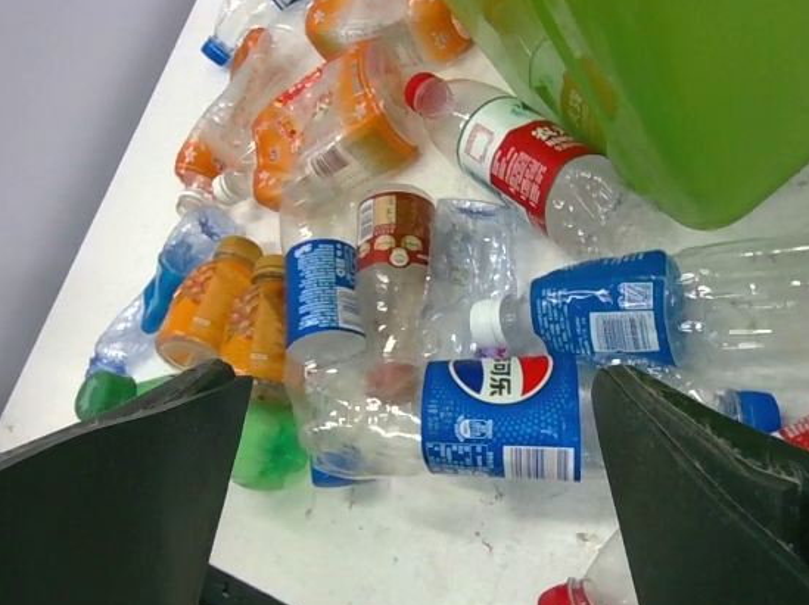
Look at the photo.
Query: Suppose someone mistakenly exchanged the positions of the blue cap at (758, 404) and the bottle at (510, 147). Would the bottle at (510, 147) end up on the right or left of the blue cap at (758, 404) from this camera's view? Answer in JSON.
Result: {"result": "right"}
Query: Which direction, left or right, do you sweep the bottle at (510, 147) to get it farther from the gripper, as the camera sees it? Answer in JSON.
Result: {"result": "right"}
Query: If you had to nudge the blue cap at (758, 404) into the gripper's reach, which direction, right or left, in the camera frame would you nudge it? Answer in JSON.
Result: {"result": "left"}
